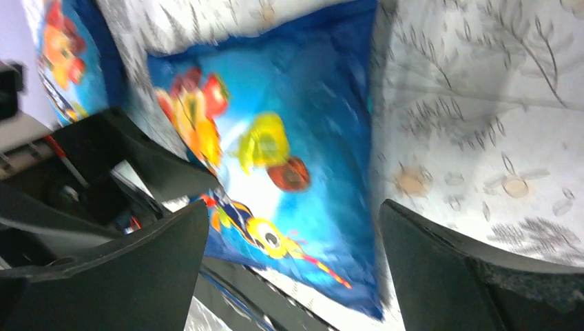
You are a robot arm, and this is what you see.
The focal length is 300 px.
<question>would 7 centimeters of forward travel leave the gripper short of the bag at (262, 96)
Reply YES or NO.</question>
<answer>NO.</answer>
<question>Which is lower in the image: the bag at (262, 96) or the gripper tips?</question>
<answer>The gripper tips.</answer>
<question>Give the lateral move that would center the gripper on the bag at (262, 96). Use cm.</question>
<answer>Left by 1.7 centimeters.</answer>
